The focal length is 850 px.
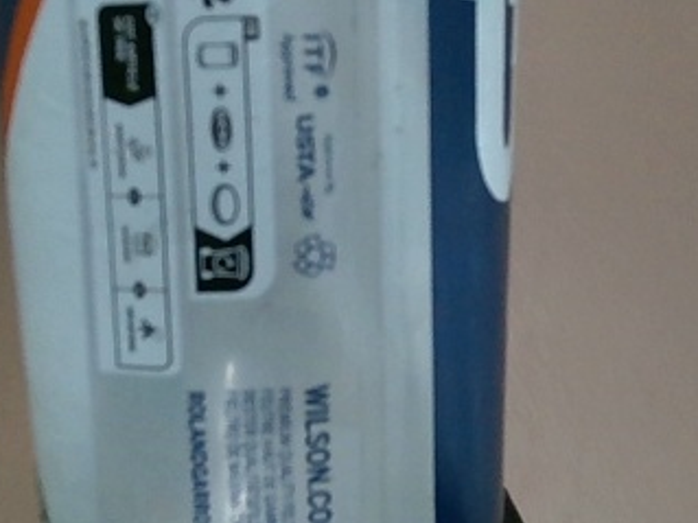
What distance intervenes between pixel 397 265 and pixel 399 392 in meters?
0.01

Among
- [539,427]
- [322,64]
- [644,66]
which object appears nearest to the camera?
[322,64]

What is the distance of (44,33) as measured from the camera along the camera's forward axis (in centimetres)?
9.1

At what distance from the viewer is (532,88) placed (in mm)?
289

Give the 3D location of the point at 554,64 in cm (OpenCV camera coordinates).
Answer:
(7.1, -6.8, 28.8)

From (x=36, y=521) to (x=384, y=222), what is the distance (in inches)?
10.17

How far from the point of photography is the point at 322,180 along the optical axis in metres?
0.09

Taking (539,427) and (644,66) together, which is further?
(539,427)

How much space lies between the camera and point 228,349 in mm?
97

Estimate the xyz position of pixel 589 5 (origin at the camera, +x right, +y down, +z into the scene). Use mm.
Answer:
(83, -88, 286)

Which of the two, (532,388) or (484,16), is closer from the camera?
(484,16)

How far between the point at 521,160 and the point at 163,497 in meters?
0.22

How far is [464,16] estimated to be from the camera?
3.75 inches

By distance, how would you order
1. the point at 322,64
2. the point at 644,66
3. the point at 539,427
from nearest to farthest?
the point at 322,64 → the point at 644,66 → the point at 539,427

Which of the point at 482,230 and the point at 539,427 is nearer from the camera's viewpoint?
the point at 482,230

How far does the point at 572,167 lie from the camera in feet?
0.96

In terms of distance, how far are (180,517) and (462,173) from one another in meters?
0.05

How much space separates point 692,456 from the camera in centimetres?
31.4

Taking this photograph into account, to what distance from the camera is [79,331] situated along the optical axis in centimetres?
9.9

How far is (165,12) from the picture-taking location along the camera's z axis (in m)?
0.09

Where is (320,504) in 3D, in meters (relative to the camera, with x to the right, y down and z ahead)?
(-0.003, 0.029, 0.102)

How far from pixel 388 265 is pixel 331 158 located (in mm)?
14
